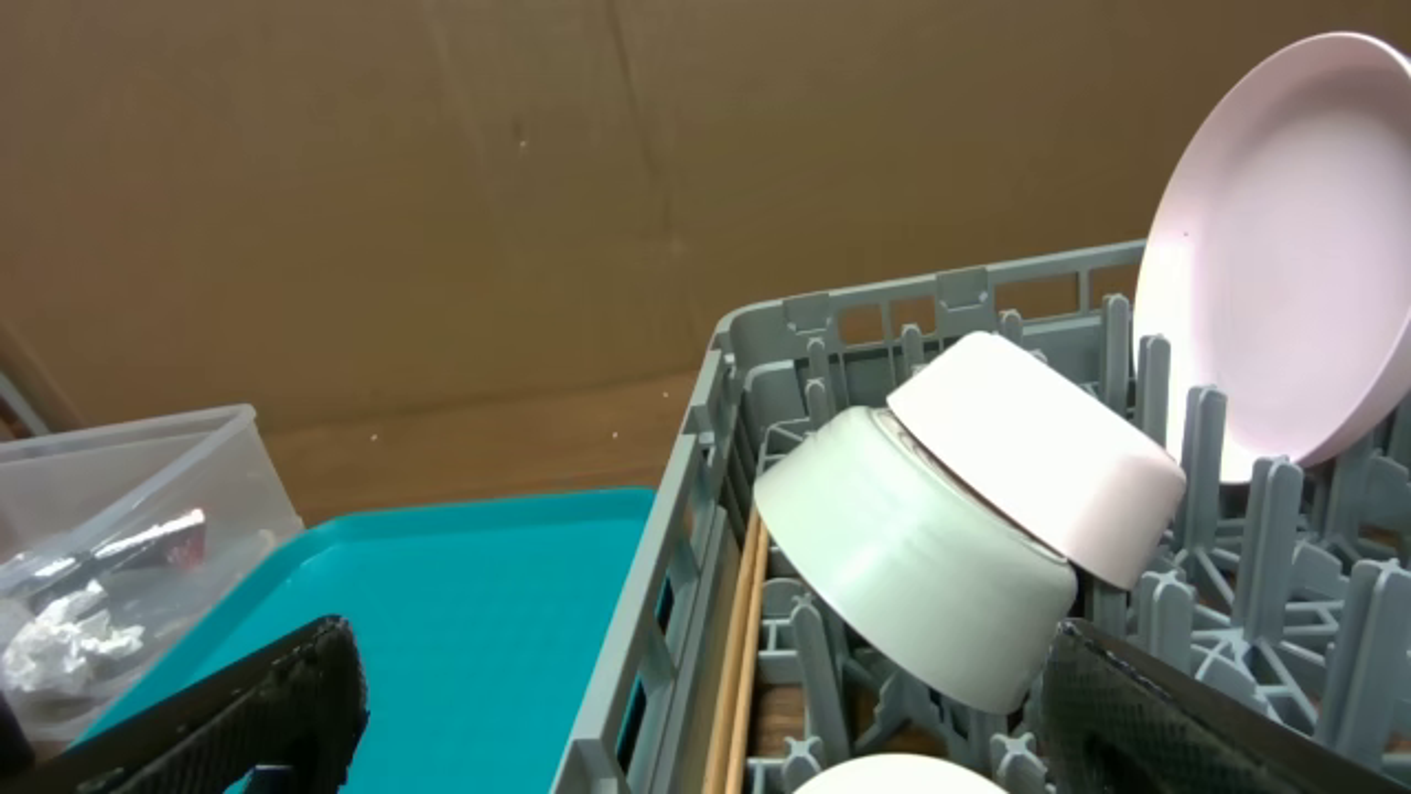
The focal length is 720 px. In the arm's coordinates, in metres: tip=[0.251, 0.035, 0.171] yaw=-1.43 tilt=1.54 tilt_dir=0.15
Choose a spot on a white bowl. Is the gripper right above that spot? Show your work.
White bowl: at (938, 581)
Going straight down, the gripper lands: below the picture
Error right in the picture ≈ 0.052 m
Error up in the picture ≈ 0.095 m
Picture right, in the arm's axes = (cos(yaw), sin(yaw)) = (cos(-1.43), sin(-1.43)) = (0.140, -0.990)
Picture up, in the arm's axes = (-sin(yaw), cos(yaw)) = (0.990, 0.140)
Move = error right × picture right + error up × picture up = 0.052 × (0.140, -0.990) + 0.095 × (0.990, 0.140) = (0.101, -0.038) m
Target = tip + move = (0.251, 0.035) + (0.101, -0.038) = (0.352, -0.003) m
Distance to move = √(0.101² + (-0.038)²) = 0.108 m
Lined up (within 0.02 m)? 0.108 ≥ 0.02, so no
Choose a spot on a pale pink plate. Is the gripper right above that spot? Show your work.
Pale pink plate: at (1275, 265)
Going straight down, the gripper lands: below the picture
Error right in the picture ≈ 0.240 m
Error up in the picture ≈ 0.236 m
Picture right, in the arm's axes = (cos(yaw), sin(yaw)) = (cos(-1.43), sin(-1.43)) = (0.140, -0.990)
Picture up, in the arm's axes = (-sin(yaw), cos(yaw)) = (0.990, 0.140)
Move = error right × picture right + error up × picture up = 0.240 × (0.140, -0.990) + 0.236 × (0.990, 0.140) = (0.267, -0.205) m
Target = tip + move = (0.251, 0.035) + (0.267, -0.205) = (0.518, -0.170) m
Distance to move = √(0.267² + (-0.205)²) = 0.337 m
Lined up (within 0.02 m)? 0.337 ≥ 0.02, so no
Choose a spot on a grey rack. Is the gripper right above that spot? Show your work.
Grey rack: at (1266, 605)
Going straight down, the gripper lands: below the picture
Error right in the picture ≈ 0.172 m
Error up in the picture ≈ 0.124 m
Picture right, in the arm's axes = (cos(yaw), sin(yaw)) = (cos(-1.43), sin(-1.43)) = (0.140, -0.990)
Picture up, in the arm's axes = (-sin(yaw), cos(yaw)) = (0.990, 0.140)
Move = error right × picture right + error up × picture up = 0.172 × (0.140, -0.990) + 0.124 × (0.990, 0.140) = (0.147, -0.153) m
Target = tip + move = (0.251, 0.035) + (0.147, -0.153) = (0.398, -0.118) m
Distance to move = √(0.147² + (-0.153)²) = 0.212 m
Lined up (within 0.02 m)? 0.212 ≥ 0.02, so no
